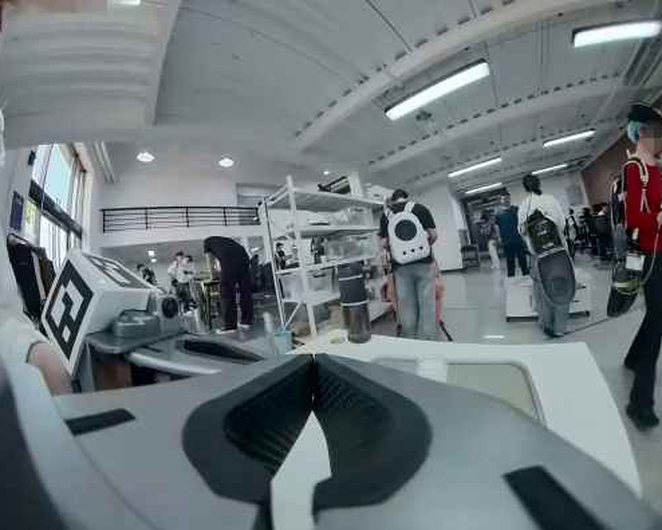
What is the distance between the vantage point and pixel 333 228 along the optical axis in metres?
2.527

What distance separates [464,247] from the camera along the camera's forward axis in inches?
204.30

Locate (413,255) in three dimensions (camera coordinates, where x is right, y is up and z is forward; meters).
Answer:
(0.687, 0.074, 1.637)

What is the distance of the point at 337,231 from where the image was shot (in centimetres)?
276.6

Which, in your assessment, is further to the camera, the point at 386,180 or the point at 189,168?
the point at 189,168

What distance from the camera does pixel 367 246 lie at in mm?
2935

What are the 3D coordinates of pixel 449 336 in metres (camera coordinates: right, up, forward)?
(1.256, -0.755, 1.953)

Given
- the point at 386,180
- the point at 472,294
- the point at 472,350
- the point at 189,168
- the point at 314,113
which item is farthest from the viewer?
the point at 189,168

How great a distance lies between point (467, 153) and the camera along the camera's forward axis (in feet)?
13.093

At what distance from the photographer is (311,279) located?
7.522 feet

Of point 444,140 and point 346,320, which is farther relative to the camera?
point 444,140

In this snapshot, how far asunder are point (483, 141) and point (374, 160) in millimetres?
2489

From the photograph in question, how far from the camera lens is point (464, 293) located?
3.444 meters

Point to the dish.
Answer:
[497,387]

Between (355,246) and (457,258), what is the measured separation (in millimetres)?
3848

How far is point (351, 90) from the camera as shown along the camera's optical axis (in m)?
1.945

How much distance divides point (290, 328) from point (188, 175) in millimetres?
7522

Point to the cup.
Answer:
(432,372)

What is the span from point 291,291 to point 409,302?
54.43 inches
